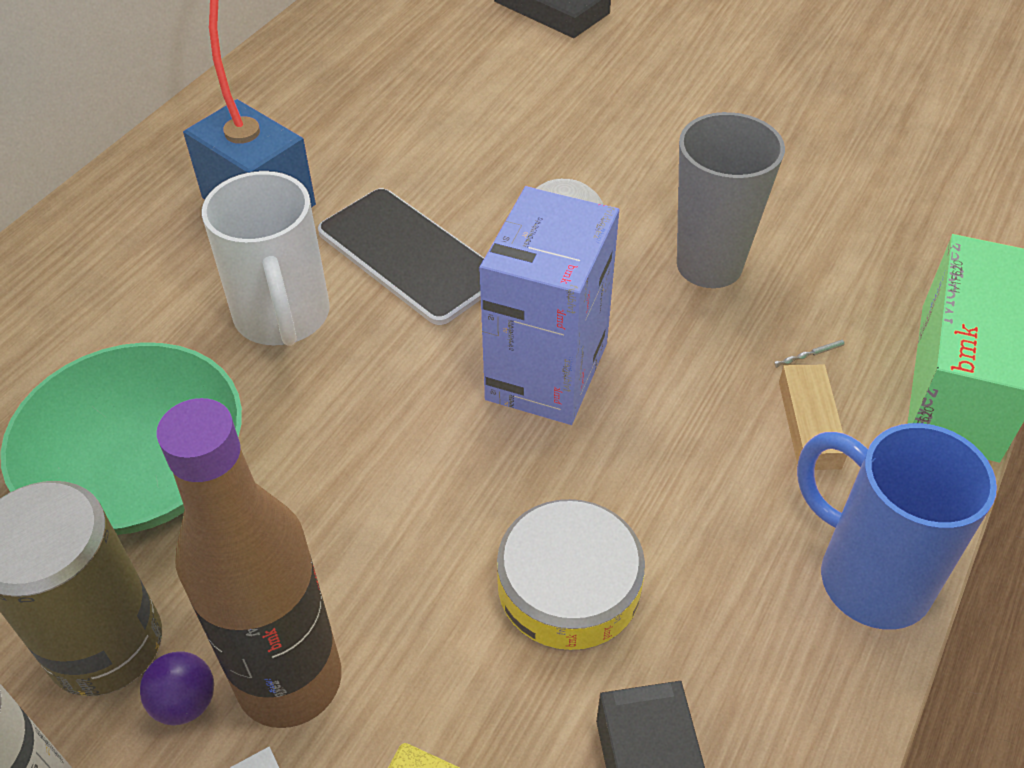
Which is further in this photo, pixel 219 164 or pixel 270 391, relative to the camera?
pixel 219 164

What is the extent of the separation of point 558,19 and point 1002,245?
473 mm

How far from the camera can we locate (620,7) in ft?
3.461

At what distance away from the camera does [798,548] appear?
2.185ft

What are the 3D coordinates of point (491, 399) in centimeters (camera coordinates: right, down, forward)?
(-1.4, 1.1, 73.8)

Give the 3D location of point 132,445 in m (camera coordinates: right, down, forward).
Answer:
(-0.249, 0.040, 0.714)

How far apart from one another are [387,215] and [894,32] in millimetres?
528

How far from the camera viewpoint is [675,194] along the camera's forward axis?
0.878m

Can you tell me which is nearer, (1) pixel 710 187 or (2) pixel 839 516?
(2) pixel 839 516

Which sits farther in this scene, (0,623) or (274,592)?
(0,623)

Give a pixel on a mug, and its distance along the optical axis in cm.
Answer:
[267, 257], 71.0 cm

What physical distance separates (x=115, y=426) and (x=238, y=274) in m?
0.129

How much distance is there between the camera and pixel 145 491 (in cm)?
69.1

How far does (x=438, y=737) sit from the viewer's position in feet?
1.940

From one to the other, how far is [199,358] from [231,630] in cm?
24.9

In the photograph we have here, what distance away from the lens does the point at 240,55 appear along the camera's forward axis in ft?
3.302

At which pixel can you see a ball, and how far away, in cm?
(177, 688), 57.2 cm

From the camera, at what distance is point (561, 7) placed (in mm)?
1009

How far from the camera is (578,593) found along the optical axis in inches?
23.93
